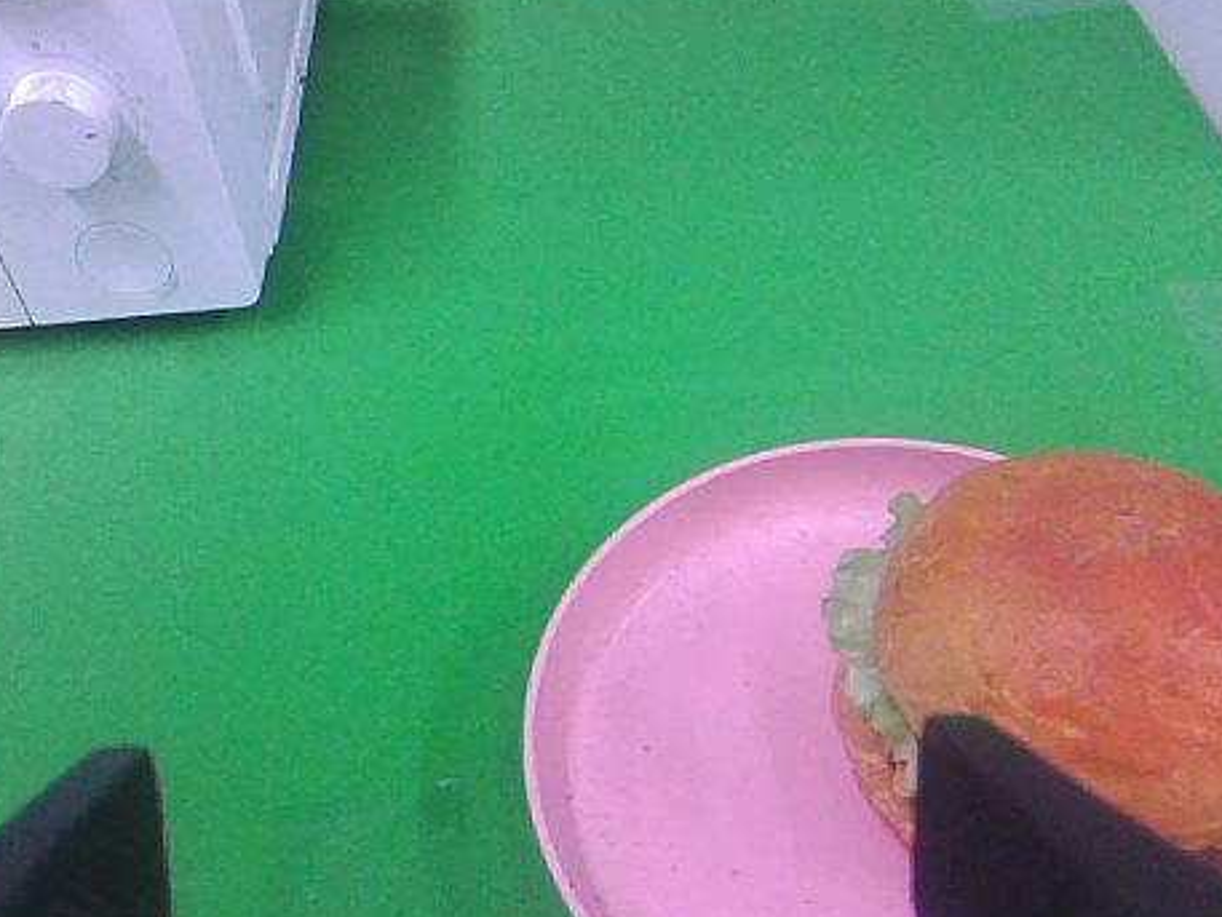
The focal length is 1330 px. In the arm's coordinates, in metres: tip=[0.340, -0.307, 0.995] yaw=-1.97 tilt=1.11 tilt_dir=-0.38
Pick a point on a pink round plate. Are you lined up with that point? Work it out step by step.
Pink round plate: at (693, 736)
Going straight down, the gripper lands: below the image
Gap right in the image ≈ 0.048 m
Gap up in the image ≈ 0.152 m
Image right, in the arm's axes = (cos(yaw), sin(yaw)) = (cos(-1.97), sin(-1.97)) = (-0.389, -0.921)
Image up, in the arm's axes = (-sin(yaw), cos(yaw)) = (0.921, -0.389)
Move = gap right × image right + gap up × image up = 0.048 × (-0.389, -0.921) + 0.152 × (0.921, -0.389) = (0.121, -0.103) m
Goal = tip + move = (0.340, -0.307) + (0.121, -0.103) = (0.461, -0.410) m
Length of the move = √(0.121² + (-0.103)²) = 0.159 m
Lined up (within 0.02 m)? 0.159 ≥ 0.02, so no
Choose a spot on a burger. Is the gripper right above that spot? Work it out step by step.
Burger: at (1094, 632)
Going straight down, the gripper lands: below the image
Gap right in the image ≈ 0.122 m
Gap up in the image ≈ 0.110 m
Image right, in the arm's axes = (cos(yaw), sin(yaw)) = (cos(-1.97), sin(-1.97)) = (-0.389, -0.921)
Image up, in the arm's axes = (-sin(yaw), cos(yaw)) = (0.921, -0.389)
Move = gap right × image right + gap up × image up = 0.122 × (-0.389, -0.921) + 0.110 × (0.921, -0.389) = (0.054, -0.155) m
Goal = tip + move = (0.340, -0.307) + (0.054, -0.155) = (0.394, -0.462) m
Length of the move = √(0.054² + (-0.155)²) = 0.164 m
Lined up (within 0.02 m)? 0.164 ≥ 0.02, so no
